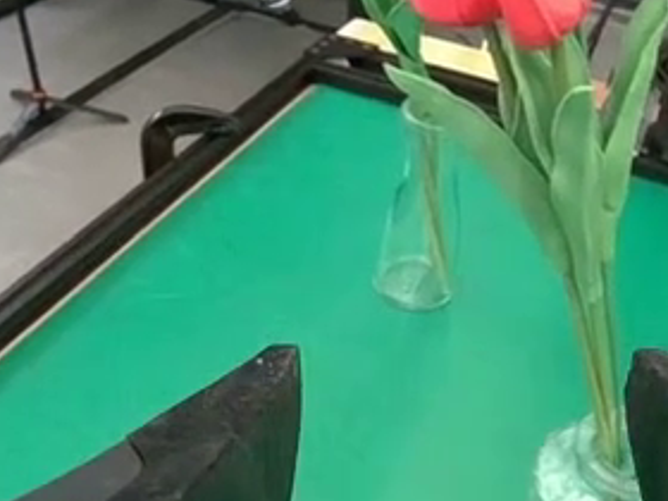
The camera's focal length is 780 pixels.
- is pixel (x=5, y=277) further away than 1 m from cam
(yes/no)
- yes
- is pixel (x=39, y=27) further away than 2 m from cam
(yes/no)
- yes
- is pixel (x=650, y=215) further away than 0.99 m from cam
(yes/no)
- no
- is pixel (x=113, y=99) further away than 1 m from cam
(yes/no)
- yes
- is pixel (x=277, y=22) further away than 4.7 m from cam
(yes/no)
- no
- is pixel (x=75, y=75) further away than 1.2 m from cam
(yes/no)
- yes
